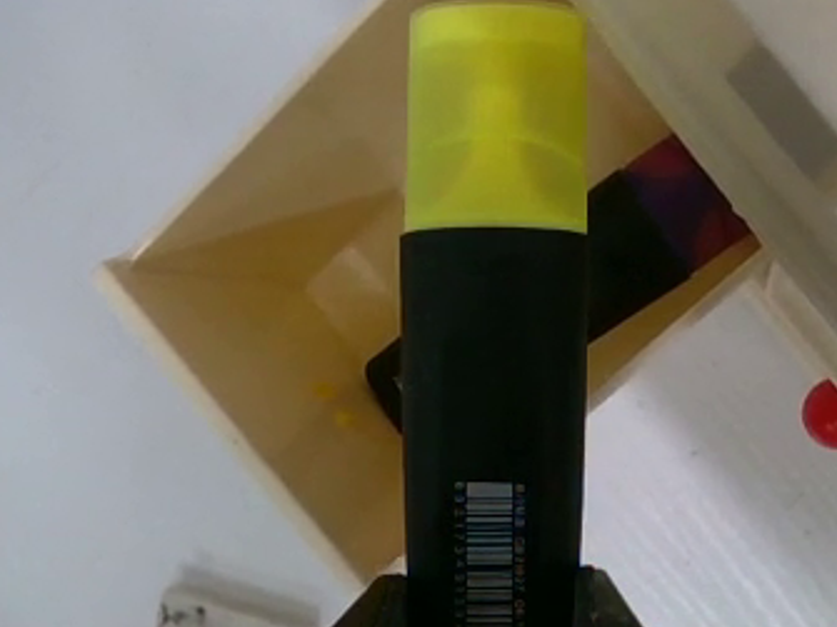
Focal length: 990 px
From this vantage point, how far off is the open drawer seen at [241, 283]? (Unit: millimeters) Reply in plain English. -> From the lens, the open drawer seen at [241, 283] is about 203 mm away.
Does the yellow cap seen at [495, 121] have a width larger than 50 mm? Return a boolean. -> false
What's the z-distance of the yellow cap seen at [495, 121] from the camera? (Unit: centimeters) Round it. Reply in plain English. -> In this image, the depth of the yellow cap seen at [495, 121] is roughly 13 cm.
